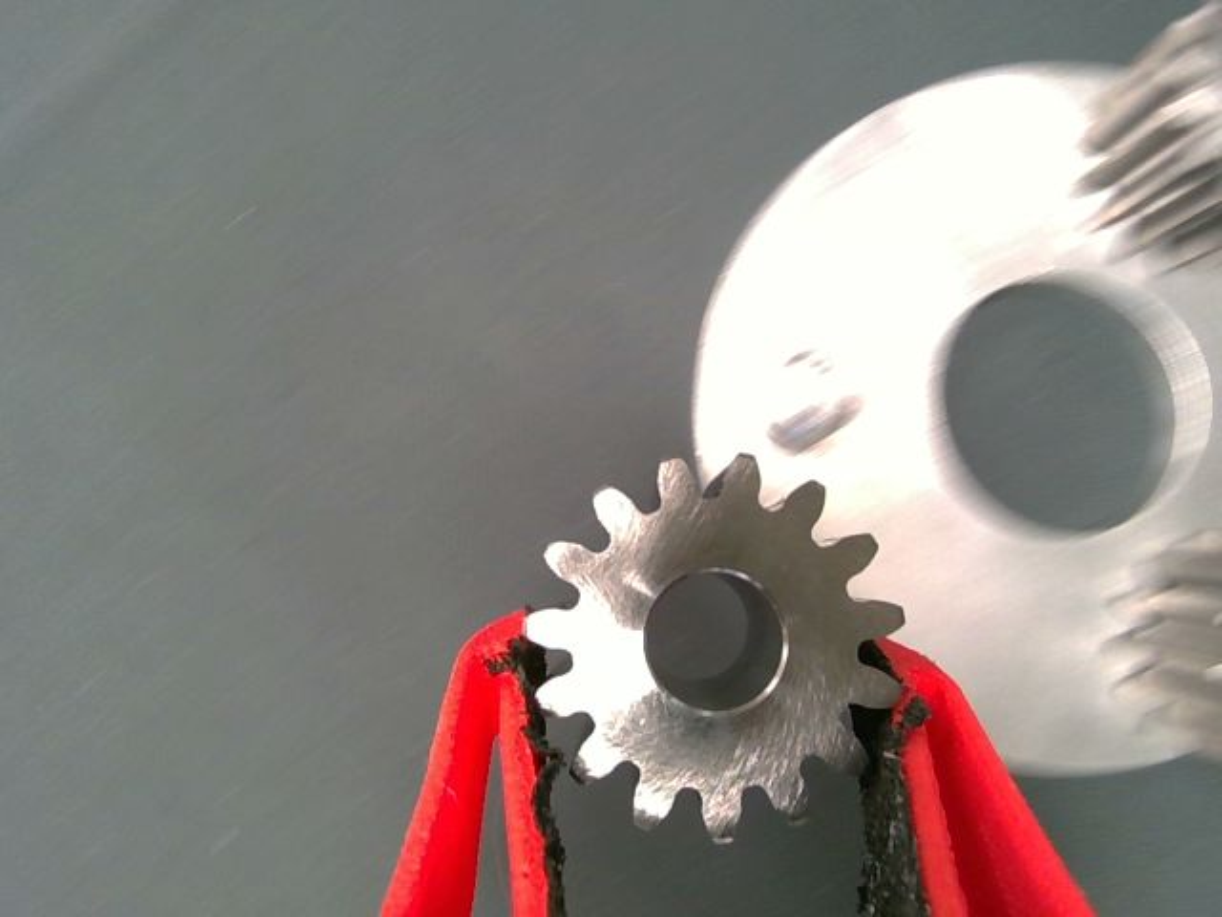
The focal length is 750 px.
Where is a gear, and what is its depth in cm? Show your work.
Location: (718, 753)
Opposite edges: (657, 512), (795, 816)
Size in pixels = sqrt((795 - 657)^2 + (816 - 512)^2) = 334 px
Actual size: about 3.4 cm
Distance from the camera = focal length * actual size / size in pixels = 750 * 3.4 / 334 = 7.6 cm
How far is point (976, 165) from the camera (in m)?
0.142
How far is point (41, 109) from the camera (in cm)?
15.1
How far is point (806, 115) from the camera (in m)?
0.153
